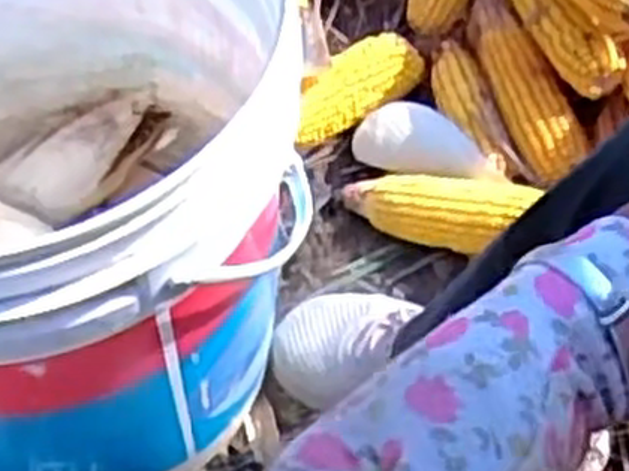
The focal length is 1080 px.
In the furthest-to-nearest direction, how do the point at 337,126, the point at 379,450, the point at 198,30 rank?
the point at 337,126 → the point at 198,30 → the point at 379,450

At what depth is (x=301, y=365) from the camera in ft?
2.599

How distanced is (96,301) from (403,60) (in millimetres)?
495

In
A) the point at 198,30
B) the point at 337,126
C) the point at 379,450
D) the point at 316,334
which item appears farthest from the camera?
the point at 337,126

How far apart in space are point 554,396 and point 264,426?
552 millimetres

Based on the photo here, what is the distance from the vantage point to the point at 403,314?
783 mm

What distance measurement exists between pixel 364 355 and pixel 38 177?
26.9cm

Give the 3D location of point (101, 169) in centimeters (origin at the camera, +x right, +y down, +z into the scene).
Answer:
(-15.4, -4.8, 80.7)

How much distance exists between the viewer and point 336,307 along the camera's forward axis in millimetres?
829

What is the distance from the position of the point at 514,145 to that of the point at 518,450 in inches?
23.91

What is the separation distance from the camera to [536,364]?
28.1 cm

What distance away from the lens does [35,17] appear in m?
0.740

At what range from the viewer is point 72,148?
0.809m

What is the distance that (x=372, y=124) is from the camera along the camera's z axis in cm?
90.5

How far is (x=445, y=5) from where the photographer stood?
0.939 meters

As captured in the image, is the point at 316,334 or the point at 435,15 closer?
the point at 316,334

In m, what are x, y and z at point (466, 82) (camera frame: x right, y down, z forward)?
(0.127, -0.127, 0.889)

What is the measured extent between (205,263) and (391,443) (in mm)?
257

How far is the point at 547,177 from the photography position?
831 mm

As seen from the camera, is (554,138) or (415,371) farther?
(554,138)

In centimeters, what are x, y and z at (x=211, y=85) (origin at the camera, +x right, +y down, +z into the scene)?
(-6.8, -10.1, 73.8)

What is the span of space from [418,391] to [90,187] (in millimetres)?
561

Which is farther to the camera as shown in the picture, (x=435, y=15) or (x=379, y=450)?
(x=435, y=15)
